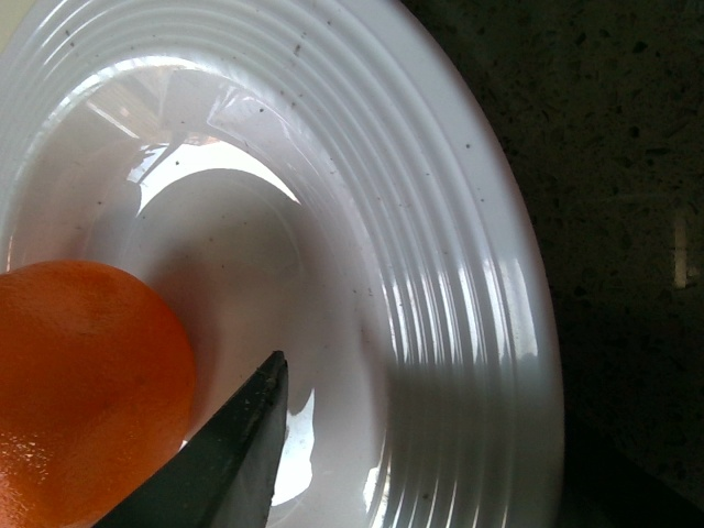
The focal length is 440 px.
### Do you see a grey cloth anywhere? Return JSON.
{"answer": false}

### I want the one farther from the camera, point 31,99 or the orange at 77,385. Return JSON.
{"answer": "point 31,99"}

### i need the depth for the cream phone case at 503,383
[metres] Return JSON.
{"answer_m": null}

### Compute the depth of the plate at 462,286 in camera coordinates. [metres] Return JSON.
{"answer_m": 0.071}

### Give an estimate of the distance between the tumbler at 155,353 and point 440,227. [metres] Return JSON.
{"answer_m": null}

